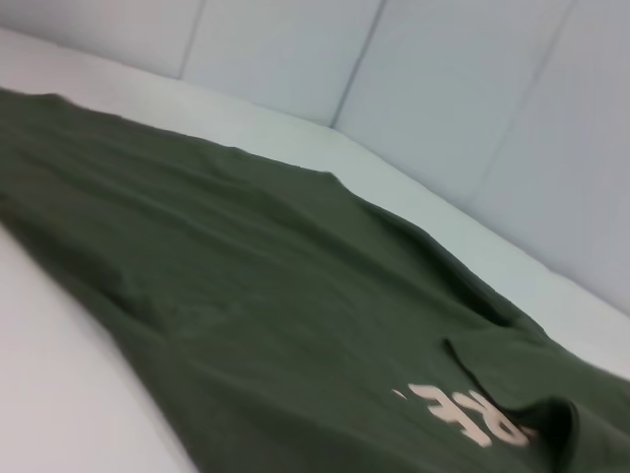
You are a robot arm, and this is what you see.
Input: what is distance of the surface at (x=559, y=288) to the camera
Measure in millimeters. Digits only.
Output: 890
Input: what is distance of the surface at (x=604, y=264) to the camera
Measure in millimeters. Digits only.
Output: 952
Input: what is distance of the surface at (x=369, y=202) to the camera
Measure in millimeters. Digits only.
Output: 871
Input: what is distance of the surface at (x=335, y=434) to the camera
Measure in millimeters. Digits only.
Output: 319
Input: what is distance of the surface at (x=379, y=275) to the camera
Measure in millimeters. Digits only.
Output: 575
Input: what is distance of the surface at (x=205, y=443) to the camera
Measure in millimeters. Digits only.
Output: 274
